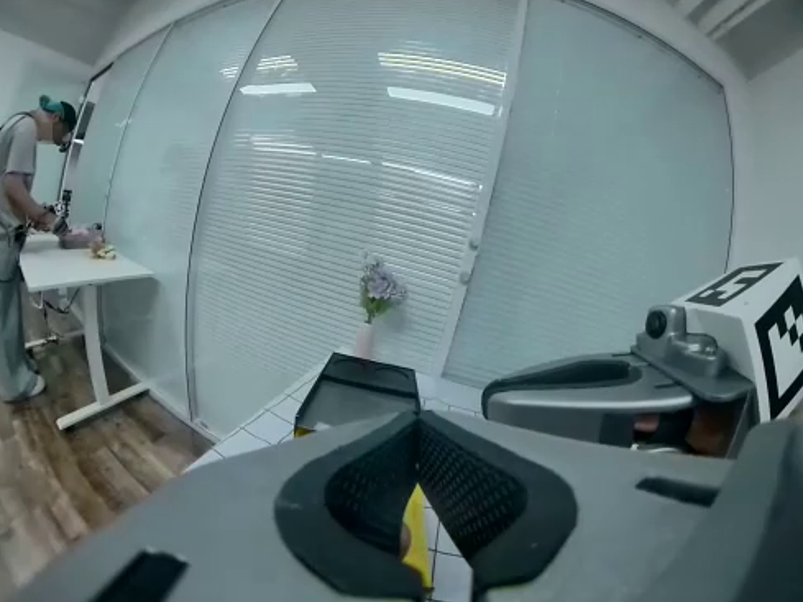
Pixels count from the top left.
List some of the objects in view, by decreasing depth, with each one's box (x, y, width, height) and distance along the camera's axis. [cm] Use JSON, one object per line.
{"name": "pink vase", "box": [355, 323, 19, 36], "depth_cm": 69.7}
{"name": "purple flower bouquet", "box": [360, 256, 47, 69], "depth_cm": 61.7}
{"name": "black plastic box", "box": [294, 353, 126, 85], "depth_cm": 45.7}

